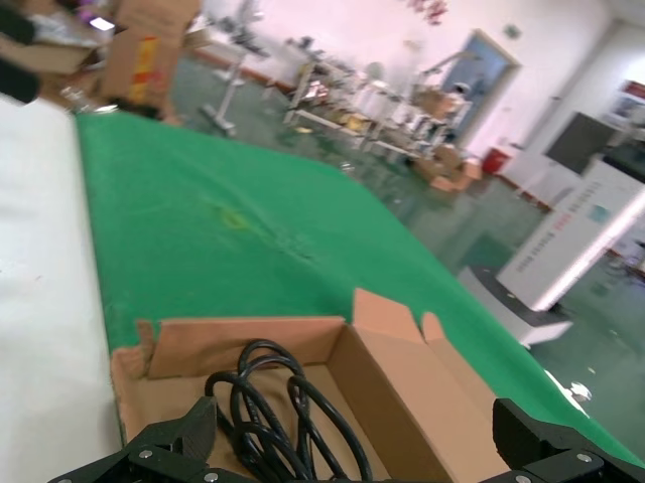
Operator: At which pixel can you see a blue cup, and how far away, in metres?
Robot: I don't see the blue cup anywhere in the frame.
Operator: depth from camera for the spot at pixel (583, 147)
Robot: 5.6m.
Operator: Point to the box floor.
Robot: (165, 397)
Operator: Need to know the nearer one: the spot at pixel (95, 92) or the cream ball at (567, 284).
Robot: I'd need a view that shows the cream ball, and this one doesn't.
